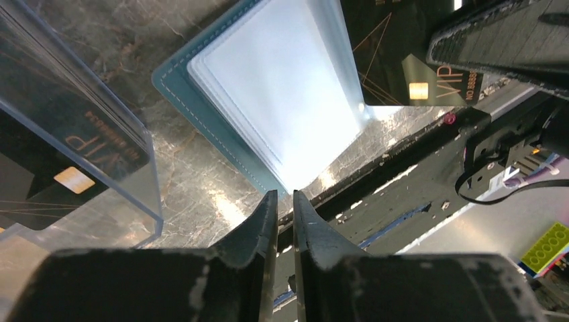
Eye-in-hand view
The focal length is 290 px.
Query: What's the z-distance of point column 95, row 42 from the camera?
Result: 0.111 m
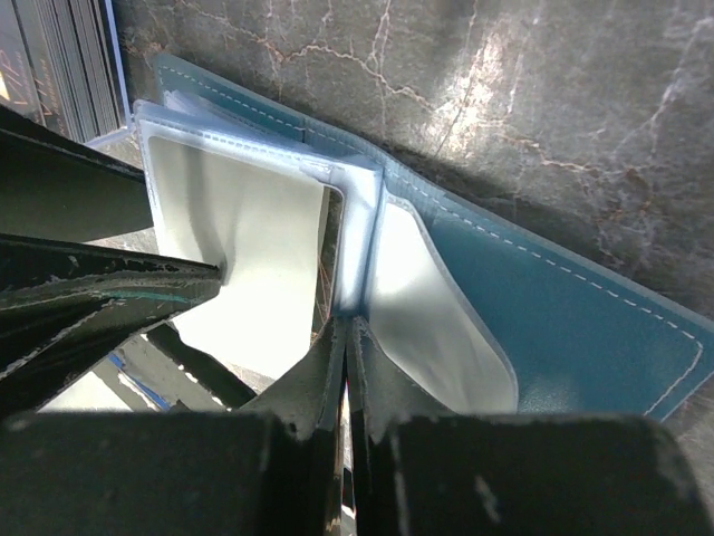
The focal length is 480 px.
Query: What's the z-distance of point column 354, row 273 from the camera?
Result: 0.130 m
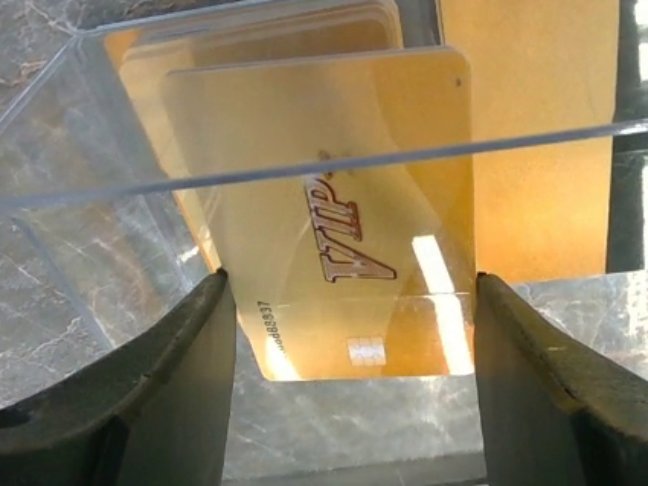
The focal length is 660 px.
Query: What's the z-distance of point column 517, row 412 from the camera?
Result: 0.106 m
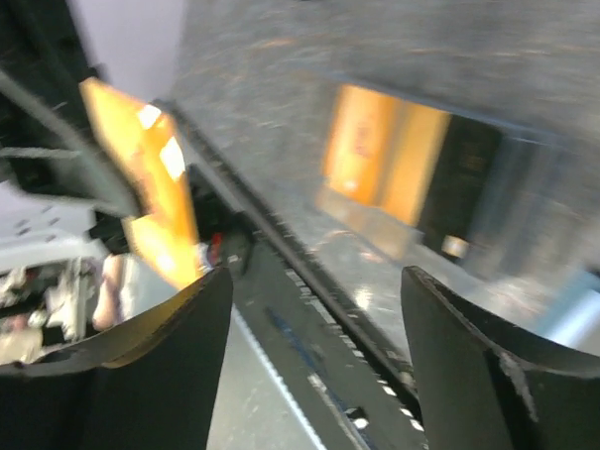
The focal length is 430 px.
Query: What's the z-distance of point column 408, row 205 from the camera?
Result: 0.309 m
